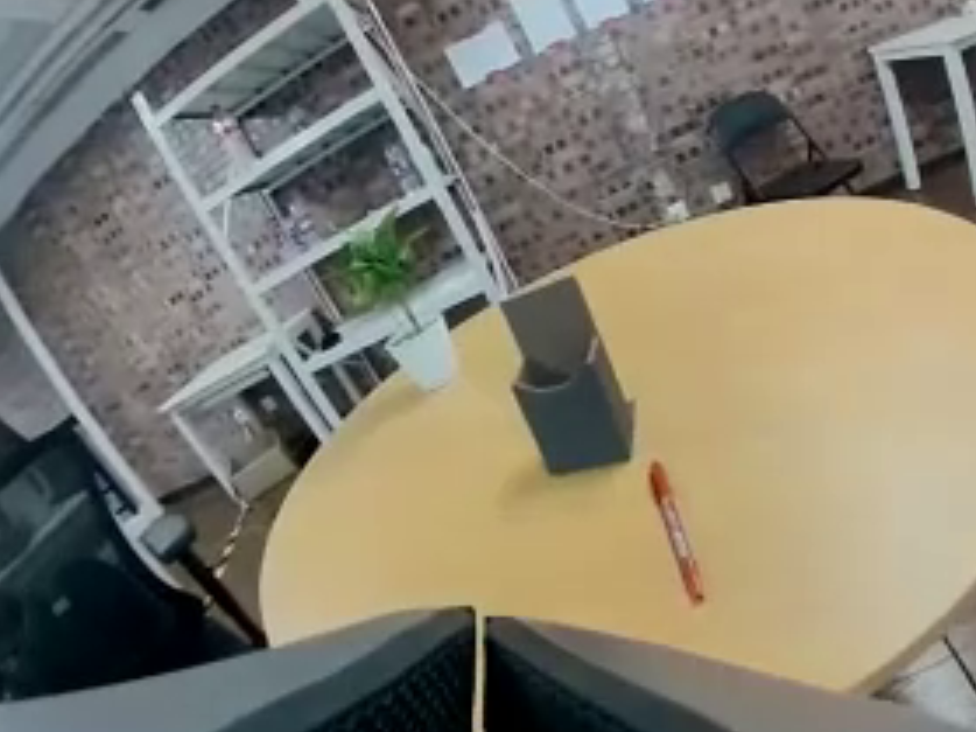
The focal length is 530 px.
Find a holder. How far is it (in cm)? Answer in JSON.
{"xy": [571, 390], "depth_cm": 45.4}
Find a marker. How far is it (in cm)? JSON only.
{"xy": [676, 534], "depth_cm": 35.4}
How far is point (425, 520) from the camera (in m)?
0.537
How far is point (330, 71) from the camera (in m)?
2.288
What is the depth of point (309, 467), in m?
0.827
